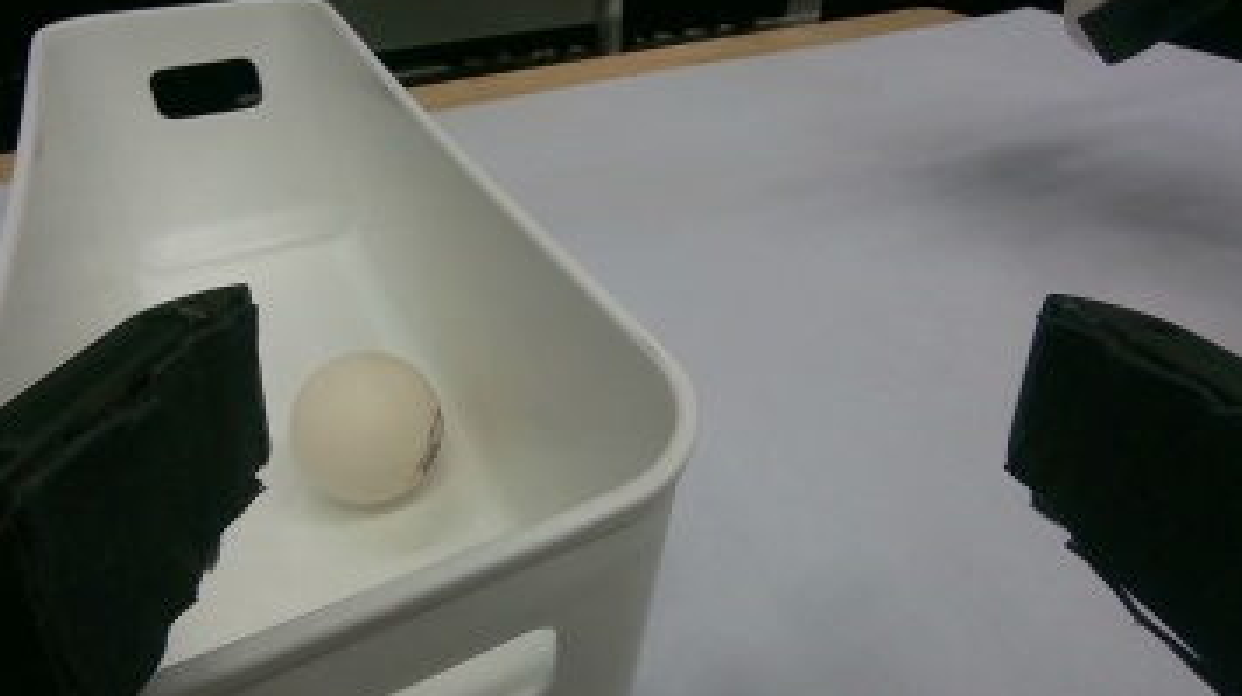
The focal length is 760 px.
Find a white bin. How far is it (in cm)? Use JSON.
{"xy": [456, 596], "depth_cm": 8.7}
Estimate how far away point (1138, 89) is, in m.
0.490
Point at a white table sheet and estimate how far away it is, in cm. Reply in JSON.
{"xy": [830, 204], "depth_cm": 36.2}
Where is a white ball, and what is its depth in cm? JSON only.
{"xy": [369, 414], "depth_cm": 19.4}
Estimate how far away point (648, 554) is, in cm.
10.6
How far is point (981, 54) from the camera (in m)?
0.548
